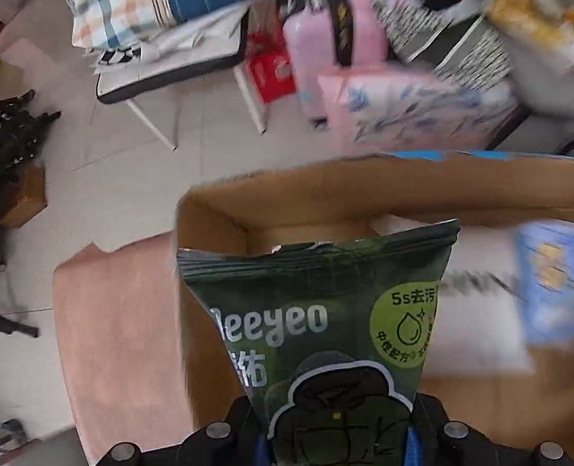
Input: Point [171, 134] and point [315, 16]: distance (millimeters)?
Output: 790
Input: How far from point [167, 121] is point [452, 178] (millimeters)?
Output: 1296
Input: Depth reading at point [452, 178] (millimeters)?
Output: 177
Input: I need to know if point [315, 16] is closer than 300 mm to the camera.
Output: No.
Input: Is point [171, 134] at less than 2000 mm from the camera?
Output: Yes.
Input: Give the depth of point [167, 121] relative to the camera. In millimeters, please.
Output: 1242
